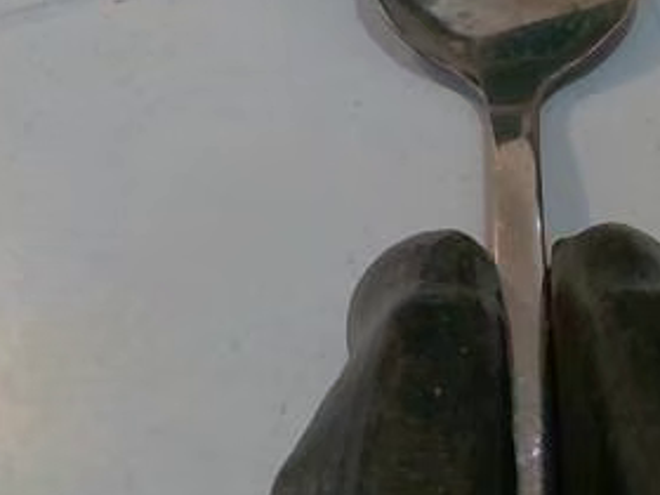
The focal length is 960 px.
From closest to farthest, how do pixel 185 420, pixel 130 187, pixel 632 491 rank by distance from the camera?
1. pixel 632 491
2. pixel 185 420
3. pixel 130 187

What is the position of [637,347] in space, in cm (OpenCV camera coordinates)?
(2.3, 0.7, 6.8)

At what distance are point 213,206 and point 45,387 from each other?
30mm

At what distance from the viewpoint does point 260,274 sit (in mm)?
119

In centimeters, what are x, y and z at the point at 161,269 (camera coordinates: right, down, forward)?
(-2.1, 0.3, 12.3)

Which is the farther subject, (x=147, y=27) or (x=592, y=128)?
(x=147, y=27)

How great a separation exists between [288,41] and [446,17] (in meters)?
0.023

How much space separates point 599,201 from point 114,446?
2.50 inches

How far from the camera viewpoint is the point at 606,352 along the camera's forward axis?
0.229 feet

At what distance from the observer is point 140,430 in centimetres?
11.2

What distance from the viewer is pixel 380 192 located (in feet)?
0.395

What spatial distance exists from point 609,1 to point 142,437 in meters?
0.081

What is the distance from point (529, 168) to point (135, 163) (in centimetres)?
5.3

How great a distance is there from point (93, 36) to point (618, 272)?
0.095m

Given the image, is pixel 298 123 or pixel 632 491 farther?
pixel 298 123

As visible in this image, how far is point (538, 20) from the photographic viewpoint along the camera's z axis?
12.6cm

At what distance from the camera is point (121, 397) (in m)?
0.115

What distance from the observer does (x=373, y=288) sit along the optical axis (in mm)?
106

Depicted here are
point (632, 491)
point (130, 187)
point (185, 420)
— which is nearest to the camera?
point (632, 491)

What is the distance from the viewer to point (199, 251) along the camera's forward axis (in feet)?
0.405

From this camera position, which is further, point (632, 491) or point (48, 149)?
point (48, 149)

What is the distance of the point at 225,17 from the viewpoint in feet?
0.473

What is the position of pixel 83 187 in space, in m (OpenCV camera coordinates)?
(-0.032, -0.008, 0.134)
